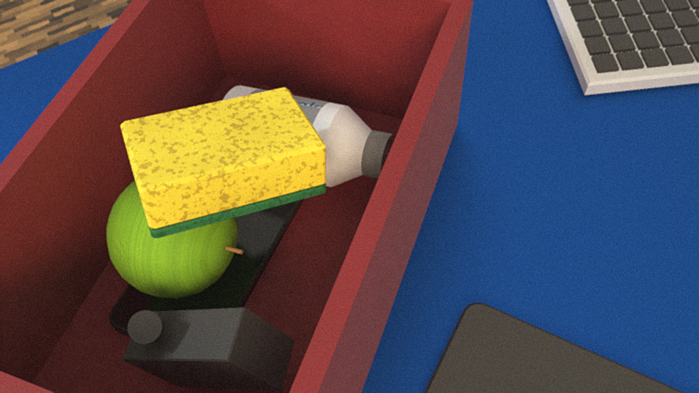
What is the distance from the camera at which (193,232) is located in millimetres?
358

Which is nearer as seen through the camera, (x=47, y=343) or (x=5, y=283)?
(x=5, y=283)

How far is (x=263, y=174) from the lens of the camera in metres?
0.333

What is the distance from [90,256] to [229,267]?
89 millimetres

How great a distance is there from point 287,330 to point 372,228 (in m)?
0.130

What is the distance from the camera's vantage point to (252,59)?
49.7 centimetres

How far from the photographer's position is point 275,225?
1.430ft

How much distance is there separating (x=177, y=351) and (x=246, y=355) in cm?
3.8

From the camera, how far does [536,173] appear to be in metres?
0.461

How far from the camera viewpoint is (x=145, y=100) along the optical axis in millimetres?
427

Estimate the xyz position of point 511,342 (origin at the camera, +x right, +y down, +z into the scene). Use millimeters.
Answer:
(96, 87, 385)

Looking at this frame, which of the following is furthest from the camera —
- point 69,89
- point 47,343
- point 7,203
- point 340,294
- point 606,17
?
point 606,17

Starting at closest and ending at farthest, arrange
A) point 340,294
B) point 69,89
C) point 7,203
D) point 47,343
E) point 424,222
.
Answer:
1. point 340,294
2. point 7,203
3. point 69,89
4. point 47,343
5. point 424,222

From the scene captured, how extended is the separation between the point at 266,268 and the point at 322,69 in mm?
153

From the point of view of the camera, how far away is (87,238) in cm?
40.8

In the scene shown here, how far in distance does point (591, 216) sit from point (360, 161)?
0.163 m

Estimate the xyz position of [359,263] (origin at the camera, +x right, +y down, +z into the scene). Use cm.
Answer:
(0.4, 3.0, 29.5)

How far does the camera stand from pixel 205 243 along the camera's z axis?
0.363 metres

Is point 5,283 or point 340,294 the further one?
point 5,283

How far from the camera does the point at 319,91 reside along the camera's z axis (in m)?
0.500

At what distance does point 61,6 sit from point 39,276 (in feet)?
5.886

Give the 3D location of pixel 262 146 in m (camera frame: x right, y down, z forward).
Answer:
(-0.045, -0.026, 0.337)
